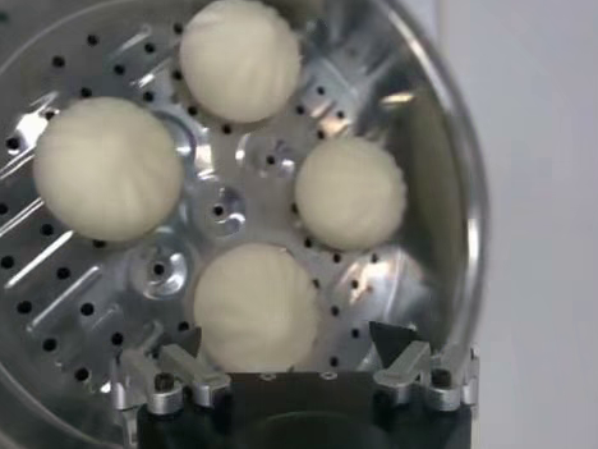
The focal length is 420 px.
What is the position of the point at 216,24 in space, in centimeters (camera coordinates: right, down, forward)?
(-4.6, -11.1, 23.4)

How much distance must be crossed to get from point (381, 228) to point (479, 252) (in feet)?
0.191

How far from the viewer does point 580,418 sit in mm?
401

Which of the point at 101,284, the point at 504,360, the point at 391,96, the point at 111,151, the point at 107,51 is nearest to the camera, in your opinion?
the point at 111,151

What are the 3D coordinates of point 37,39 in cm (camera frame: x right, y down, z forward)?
(-14.7, -10.4, 22.7)

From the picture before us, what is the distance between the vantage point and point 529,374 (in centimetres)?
41.3

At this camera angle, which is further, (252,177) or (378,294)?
(378,294)

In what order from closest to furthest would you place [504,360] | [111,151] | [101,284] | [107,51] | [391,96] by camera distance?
[111,151] < [101,284] < [107,51] < [391,96] < [504,360]

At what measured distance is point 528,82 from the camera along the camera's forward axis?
0.448m

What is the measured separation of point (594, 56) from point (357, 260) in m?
0.354

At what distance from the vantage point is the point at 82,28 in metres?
0.241

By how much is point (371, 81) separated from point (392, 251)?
0.389 feet

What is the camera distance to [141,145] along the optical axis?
0.204 m

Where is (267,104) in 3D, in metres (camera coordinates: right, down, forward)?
(-0.019, -0.072, 0.255)

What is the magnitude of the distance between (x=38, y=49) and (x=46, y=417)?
197 millimetres

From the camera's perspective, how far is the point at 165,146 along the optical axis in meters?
0.217

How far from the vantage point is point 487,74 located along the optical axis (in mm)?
452

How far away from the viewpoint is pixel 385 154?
27.2 cm

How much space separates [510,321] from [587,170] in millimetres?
168

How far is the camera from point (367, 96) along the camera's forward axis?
0.988 ft

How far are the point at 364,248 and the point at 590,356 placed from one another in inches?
11.19

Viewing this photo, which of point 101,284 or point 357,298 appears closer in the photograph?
point 101,284

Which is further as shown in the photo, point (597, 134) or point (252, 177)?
point (597, 134)
